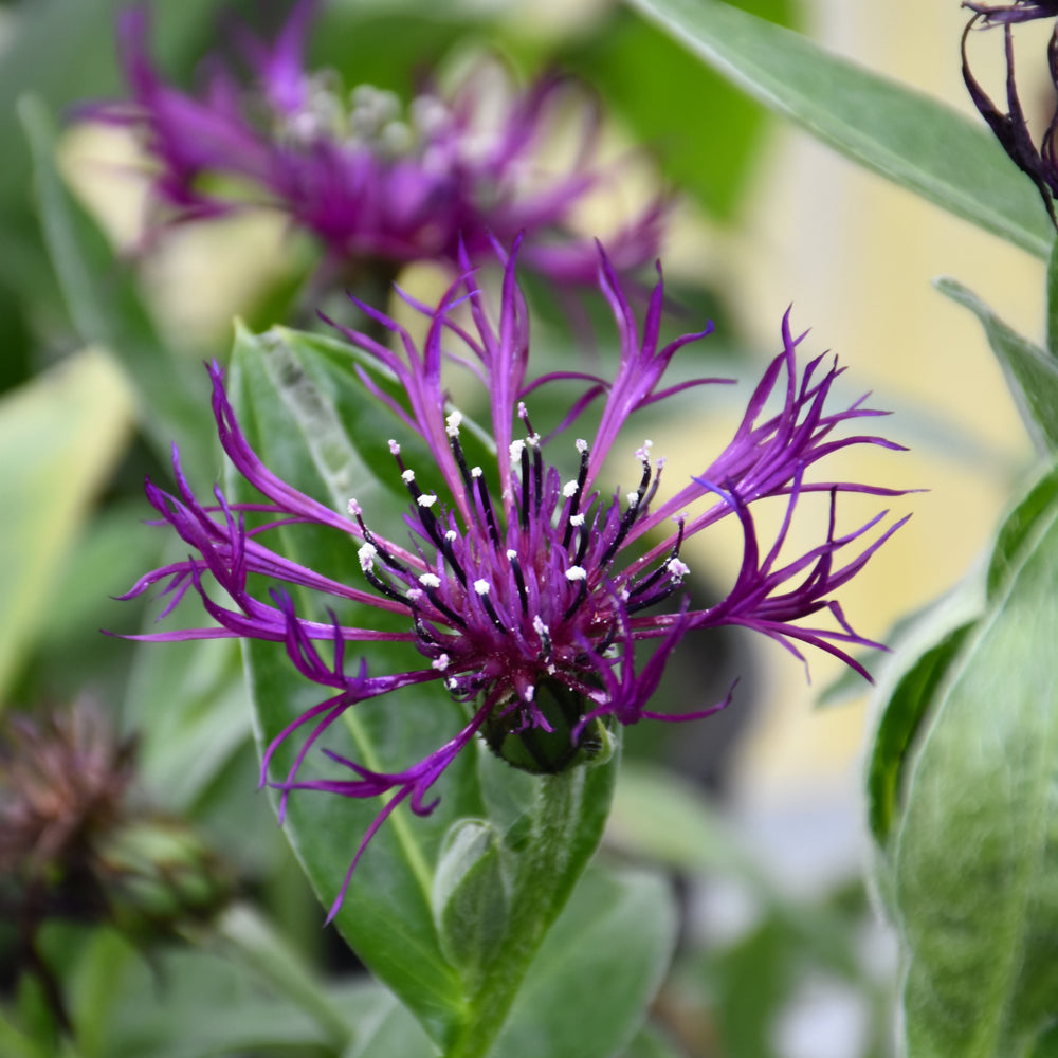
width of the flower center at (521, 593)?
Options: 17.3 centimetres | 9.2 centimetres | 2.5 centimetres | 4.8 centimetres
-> 2.5 centimetres
